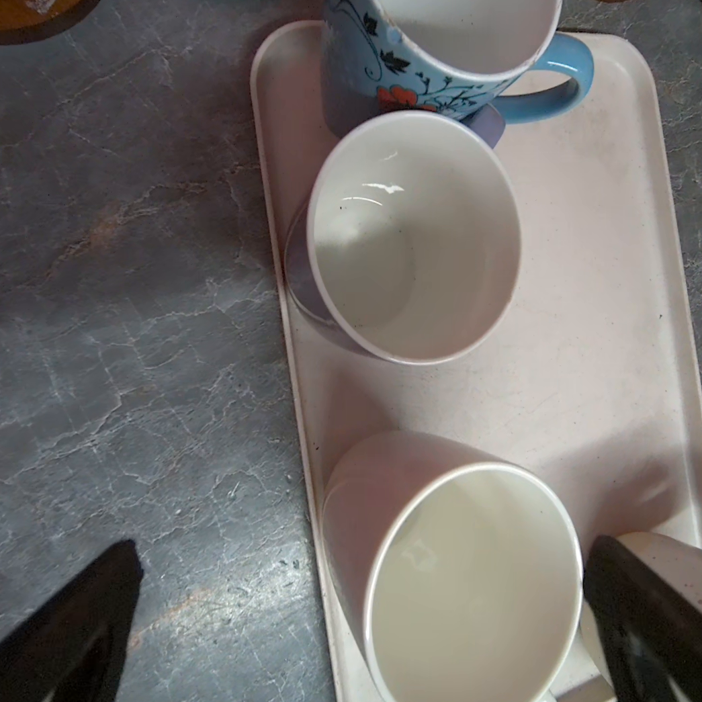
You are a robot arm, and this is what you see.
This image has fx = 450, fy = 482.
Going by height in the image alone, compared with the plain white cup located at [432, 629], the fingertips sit higher.
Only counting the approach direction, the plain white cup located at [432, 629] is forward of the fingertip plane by 1.9 inches.
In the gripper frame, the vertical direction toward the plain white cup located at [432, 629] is down.
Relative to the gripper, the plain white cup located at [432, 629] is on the right.
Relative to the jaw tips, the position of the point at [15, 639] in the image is lower.
